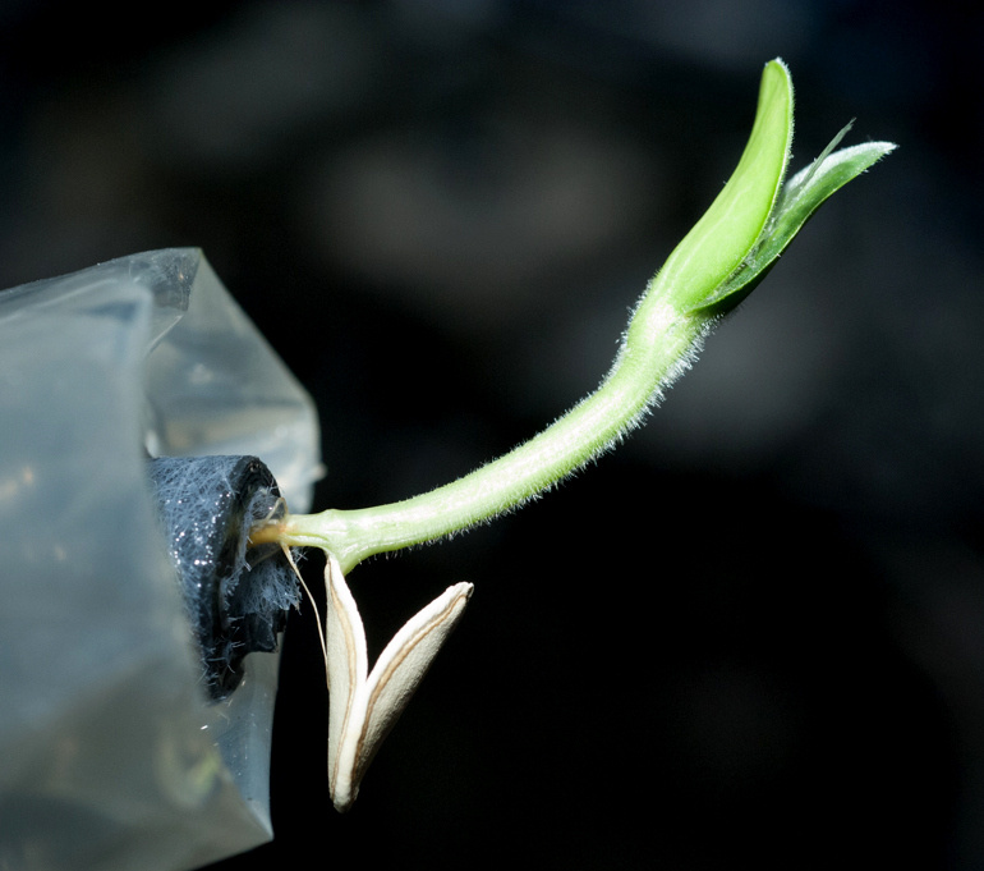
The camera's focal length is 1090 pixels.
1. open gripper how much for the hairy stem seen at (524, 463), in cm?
Around 0.3 cm.
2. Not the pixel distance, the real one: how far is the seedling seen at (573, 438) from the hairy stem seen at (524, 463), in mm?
Around 4 mm.
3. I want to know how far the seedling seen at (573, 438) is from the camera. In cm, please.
Around 7.1 cm.
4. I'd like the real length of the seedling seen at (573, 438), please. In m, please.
Around 0.054 m.
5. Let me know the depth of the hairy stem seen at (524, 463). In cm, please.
Around 7.0 cm.
